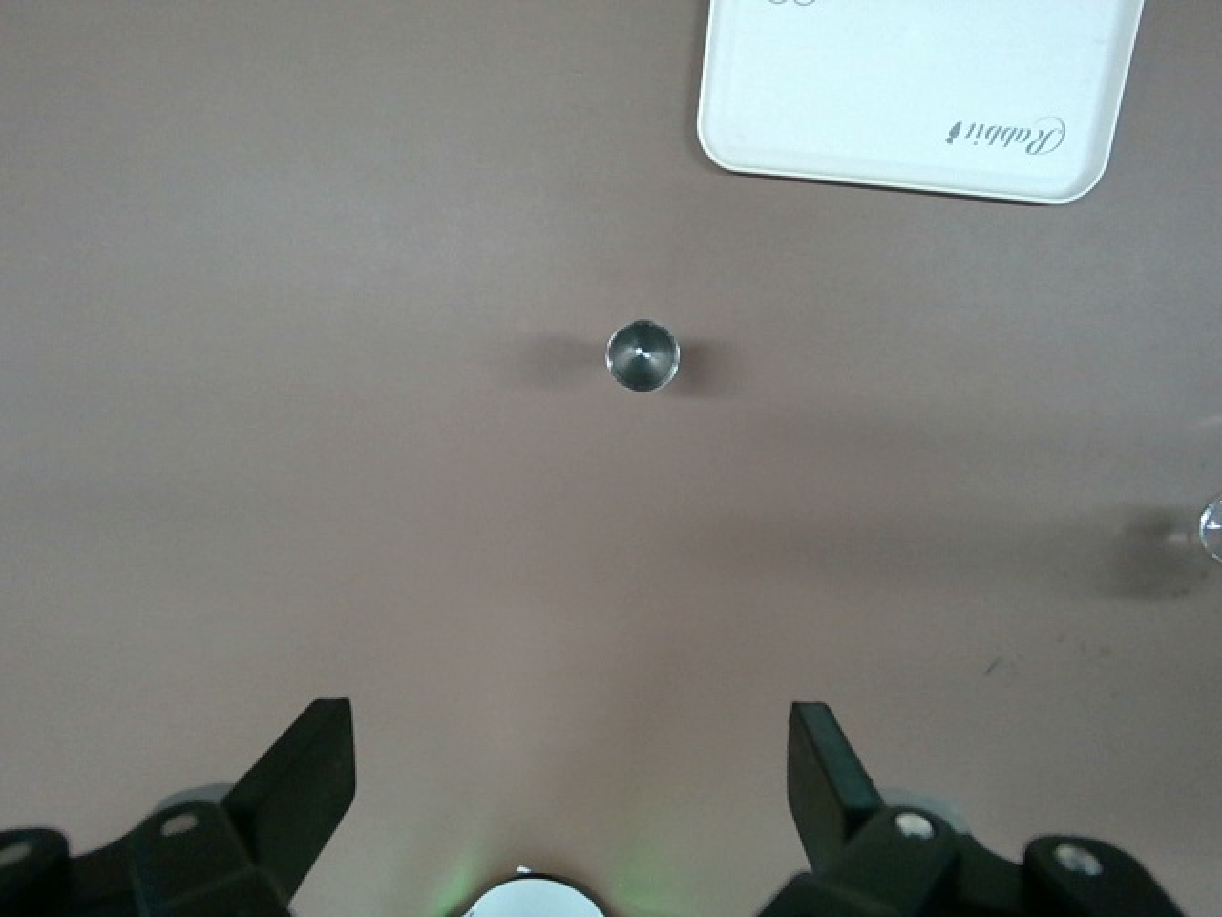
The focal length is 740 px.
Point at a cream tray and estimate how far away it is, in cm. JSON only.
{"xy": [764, 117], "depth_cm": 55.6}
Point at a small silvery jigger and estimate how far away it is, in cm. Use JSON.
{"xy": [642, 358], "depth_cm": 57.5}
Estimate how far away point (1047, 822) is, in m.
0.671
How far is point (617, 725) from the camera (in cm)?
66.3
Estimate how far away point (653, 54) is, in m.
0.553
